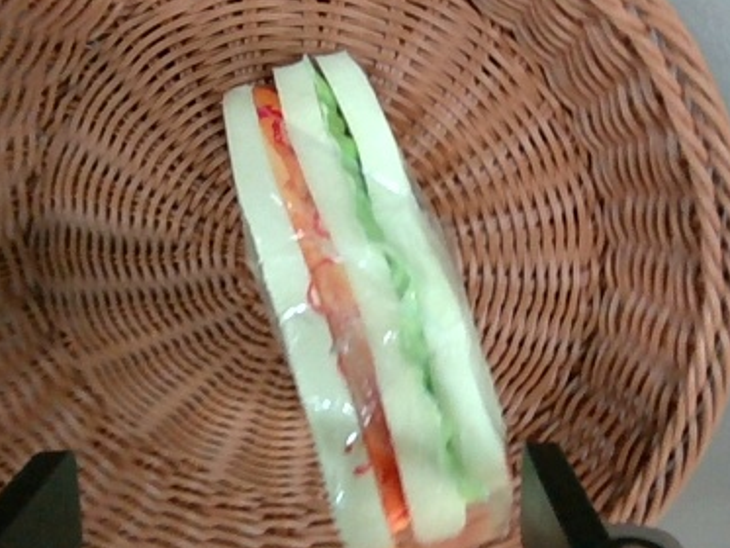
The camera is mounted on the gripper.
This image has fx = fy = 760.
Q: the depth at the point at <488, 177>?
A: Its depth is about 26.8 centimetres.
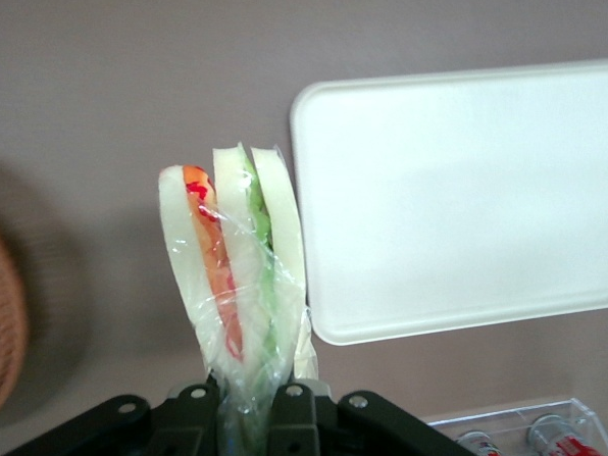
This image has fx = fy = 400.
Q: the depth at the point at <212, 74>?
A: Its depth is about 36.7 centimetres.
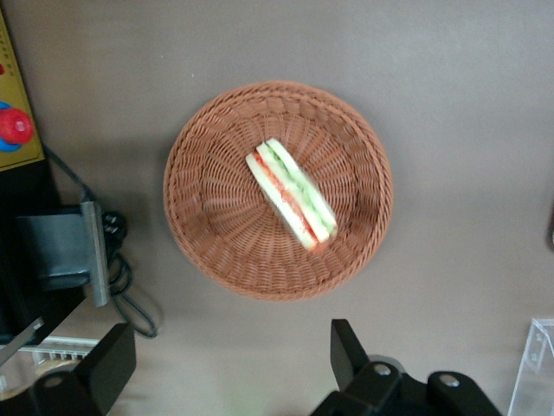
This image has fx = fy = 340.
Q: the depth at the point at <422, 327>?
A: Its depth is about 55.2 centimetres.
